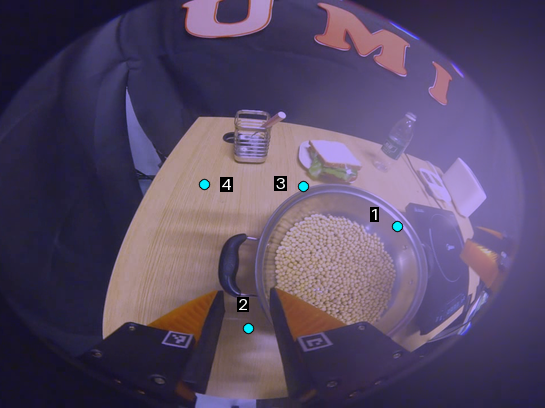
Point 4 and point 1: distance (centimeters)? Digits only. 37.3
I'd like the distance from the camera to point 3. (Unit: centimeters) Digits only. 36.9
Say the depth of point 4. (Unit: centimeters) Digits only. 33.9
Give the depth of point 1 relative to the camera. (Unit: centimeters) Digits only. 26.2
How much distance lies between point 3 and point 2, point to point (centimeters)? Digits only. 30.5
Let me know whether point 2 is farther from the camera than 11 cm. yes
